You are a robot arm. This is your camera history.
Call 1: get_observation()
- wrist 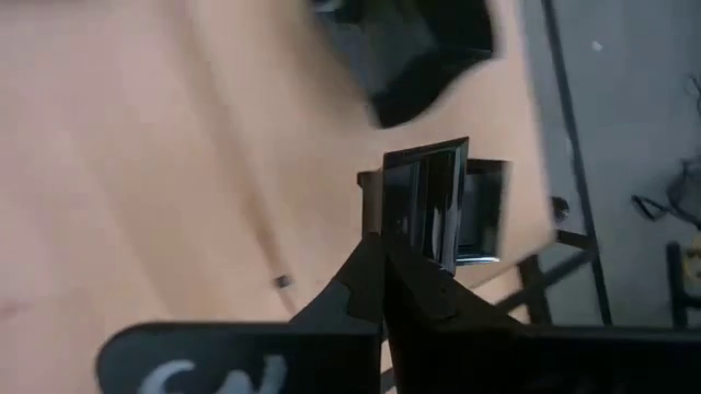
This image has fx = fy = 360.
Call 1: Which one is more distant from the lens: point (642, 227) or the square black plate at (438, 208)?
Farther: point (642, 227)
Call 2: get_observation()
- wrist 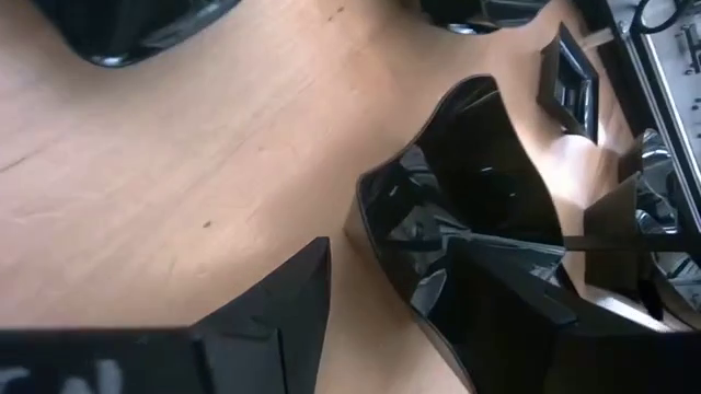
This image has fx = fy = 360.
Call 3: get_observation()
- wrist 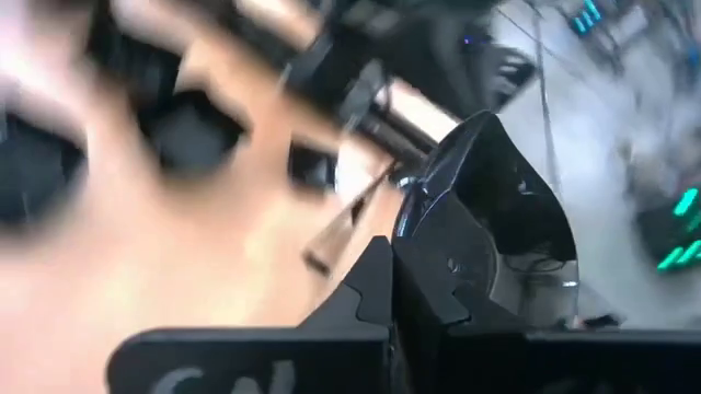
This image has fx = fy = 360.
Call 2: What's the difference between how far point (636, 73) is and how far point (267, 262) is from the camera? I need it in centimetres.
Roughly 19.7 cm farther from the camera.
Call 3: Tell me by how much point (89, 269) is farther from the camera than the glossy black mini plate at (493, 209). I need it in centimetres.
Approximately 16.5 cm.
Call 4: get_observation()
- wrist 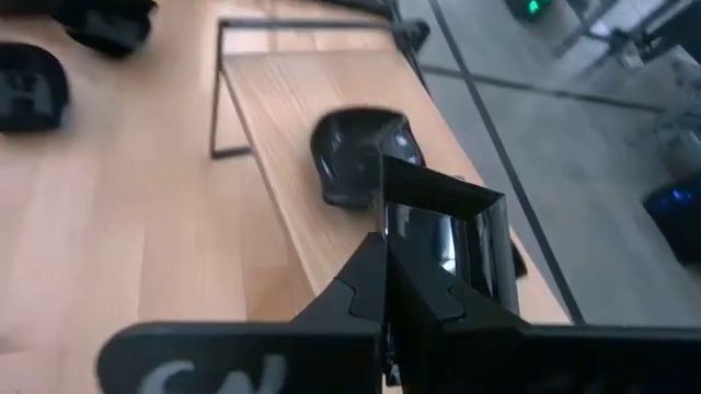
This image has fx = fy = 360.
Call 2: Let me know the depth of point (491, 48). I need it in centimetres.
Close to 20.8 cm.
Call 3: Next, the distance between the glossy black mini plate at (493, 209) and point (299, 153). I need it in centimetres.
About 39.0 cm apart.
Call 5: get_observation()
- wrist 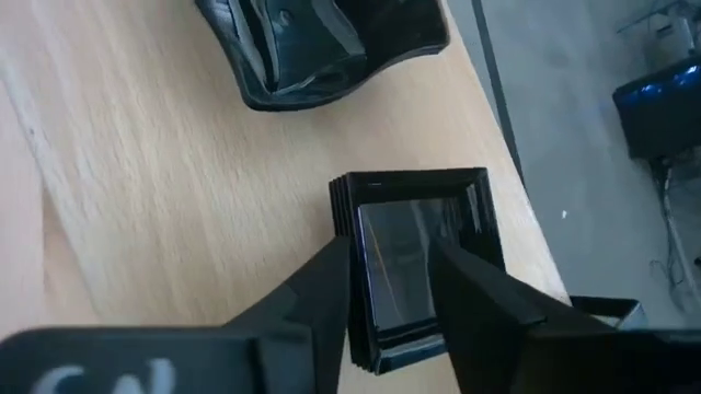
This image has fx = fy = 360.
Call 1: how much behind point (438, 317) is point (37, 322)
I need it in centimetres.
I'd say 21.2 cm.
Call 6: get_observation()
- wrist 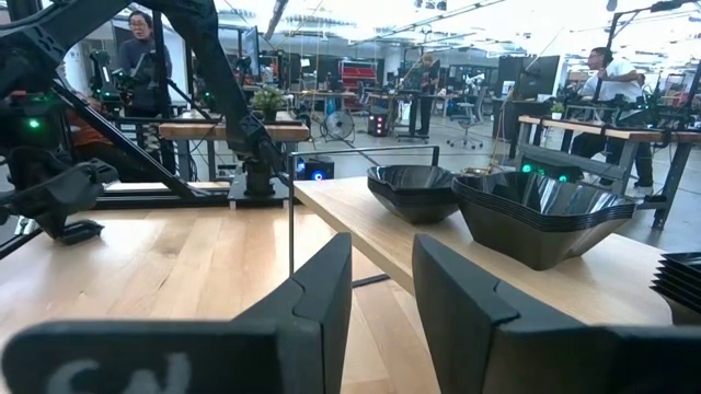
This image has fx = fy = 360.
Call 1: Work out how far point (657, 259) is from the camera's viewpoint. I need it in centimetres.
I'd say 211.9 cm.
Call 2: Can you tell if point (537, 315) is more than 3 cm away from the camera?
Yes.
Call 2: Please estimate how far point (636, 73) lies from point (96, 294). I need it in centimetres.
Around 40.6 cm.
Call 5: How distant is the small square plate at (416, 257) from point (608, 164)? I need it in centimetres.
Approximately 266.8 cm.
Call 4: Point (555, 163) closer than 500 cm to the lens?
Yes.
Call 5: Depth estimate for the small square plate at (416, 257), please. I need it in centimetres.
The depth is 12.2 cm.
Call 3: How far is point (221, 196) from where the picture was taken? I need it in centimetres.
It's 41.2 cm away.
